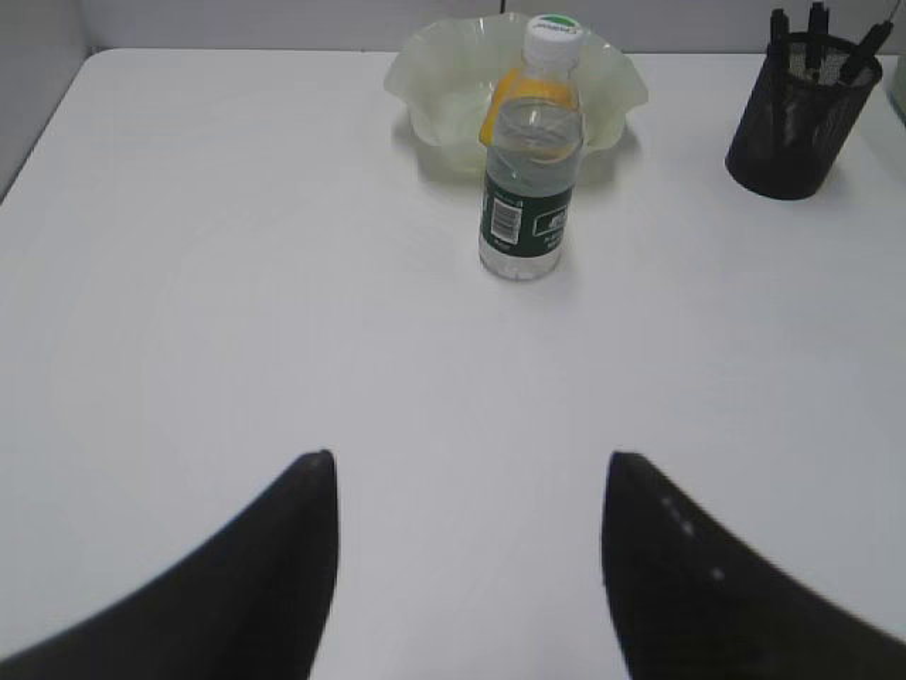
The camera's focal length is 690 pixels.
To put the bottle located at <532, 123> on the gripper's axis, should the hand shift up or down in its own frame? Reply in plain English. Move the gripper up.
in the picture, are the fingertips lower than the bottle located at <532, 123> Yes.
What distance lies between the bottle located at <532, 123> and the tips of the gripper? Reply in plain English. Estimated at 32.5 centimetres.
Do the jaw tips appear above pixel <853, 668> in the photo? Yes.
